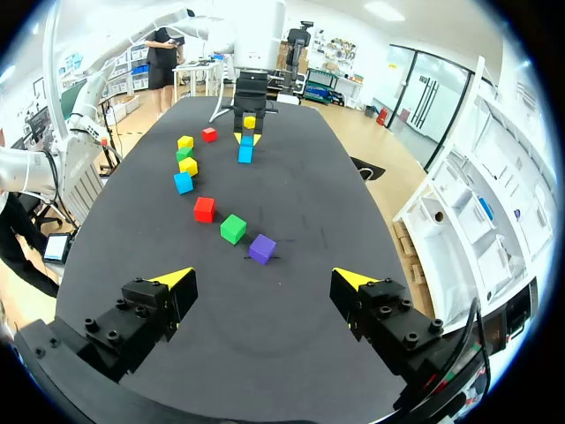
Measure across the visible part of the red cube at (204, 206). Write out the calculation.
Physical size ~ 4.1 cm
Endpoints: (203, 221), (205, 197)
Apparent size = sqrt((205 - 203)**2 + (221 - 197)**2) = 24 px
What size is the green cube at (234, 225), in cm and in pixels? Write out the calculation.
Physical size ~ 3.9 cm
Endpoints: (226, 238), (240, 218)
Apparent size = sqrt((240 - 226)**2 + (238 - 218)**2) = 24 px
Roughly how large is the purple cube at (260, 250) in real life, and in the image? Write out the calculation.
Physical size ~ 3.7 cm
Endpoints: (255, 259), (269, 238)
Apparent size = sqrt((269 - 255)**2 + (259 - 238)**2) = 25 px
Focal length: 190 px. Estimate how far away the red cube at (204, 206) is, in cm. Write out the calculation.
Depth = focal length * physical size / apparent size = 190 * 4.1 / 24 = 32.5 cm
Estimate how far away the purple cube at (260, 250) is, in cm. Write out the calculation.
Depth = focal length * physical size / apparent size = 190 * 3.7 / 25 = 28.1 cm
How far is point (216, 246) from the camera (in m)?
0.28
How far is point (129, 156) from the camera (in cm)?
40.2
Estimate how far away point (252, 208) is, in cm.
34.9
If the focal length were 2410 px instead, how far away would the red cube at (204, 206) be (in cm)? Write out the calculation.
Depth = focal length * physical size / apparent size = 2410 * 4.1 / 24 = 411.7 cm
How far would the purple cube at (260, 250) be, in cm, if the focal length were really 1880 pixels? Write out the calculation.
Depth = focal length * physical size / apparent size = 1880 * 3.7 / 25 = 278.2 cm
